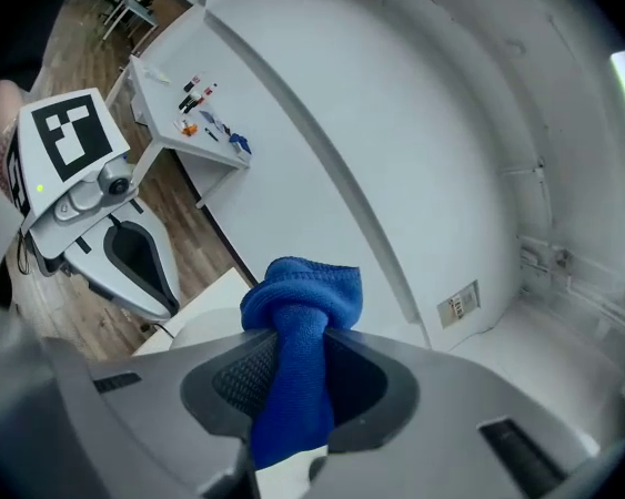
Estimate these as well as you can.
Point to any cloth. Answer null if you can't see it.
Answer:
<304, 293>
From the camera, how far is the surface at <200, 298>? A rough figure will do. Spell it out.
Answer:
forty-two centimetres
